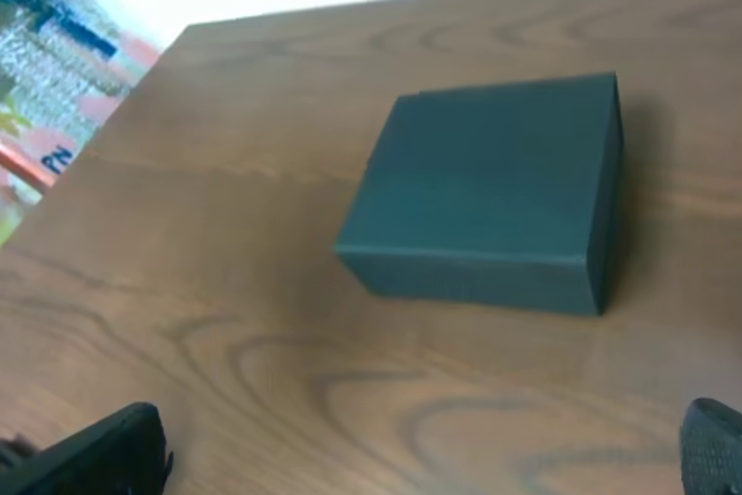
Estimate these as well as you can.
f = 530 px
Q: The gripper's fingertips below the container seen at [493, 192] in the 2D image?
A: Yes.
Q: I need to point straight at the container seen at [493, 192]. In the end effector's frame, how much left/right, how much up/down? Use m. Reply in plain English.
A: Aligning the claw with the container seen at [493, 192] in the tool frame takes 0.057 metres right and 0.057 metres down.
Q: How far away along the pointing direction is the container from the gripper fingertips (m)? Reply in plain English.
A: The fingertips would come level with the container after a forward move of 0.308 metres.
